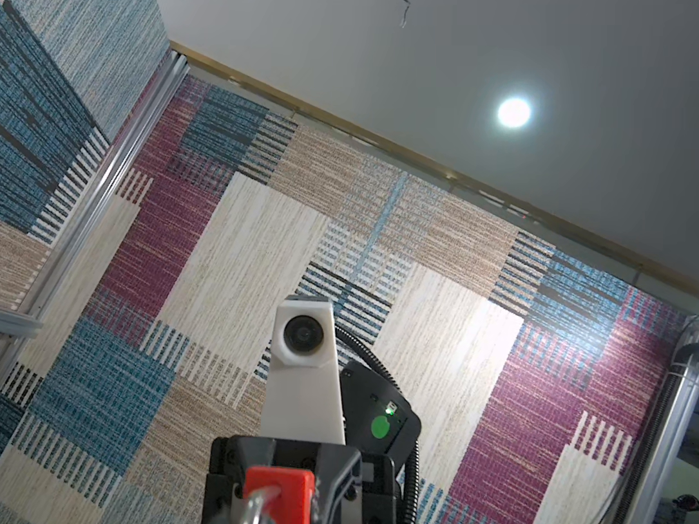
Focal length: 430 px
Is the surface at 533,337 nearer than 50in to the camera or not? Write 1 for yes and 0 for no.
Answer:
1
Let me know the depth of the surface at 22,356.
Answer:
26.6in
How far from the camera would you say the surface at 91,482 is?
Answer:
25.5in
From the camera's point of view, which is nearer: the surface at 104,497 or the surface at 216,116?
Answer:
the surface at 104,497
Estimate the camera's range to the surface at 413,399.
Answer:
30.0in
Find the real distance, not the image one, between the surface at 533,337 and the surface at 22,356.
Answer:
35.8in
